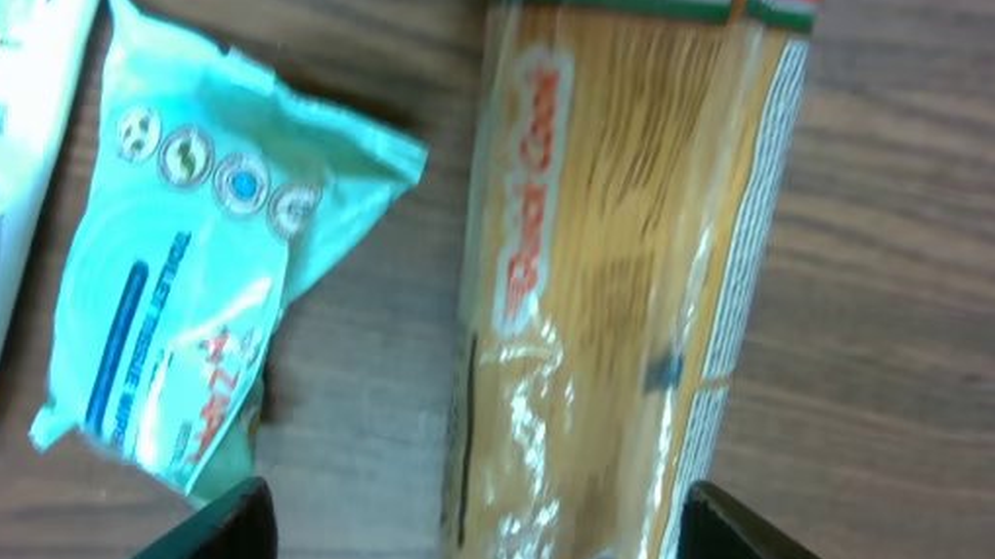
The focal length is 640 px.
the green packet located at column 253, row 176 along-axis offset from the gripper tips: 2.7 inches
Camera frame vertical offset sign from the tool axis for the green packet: Up
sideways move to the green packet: 2.0 inches left
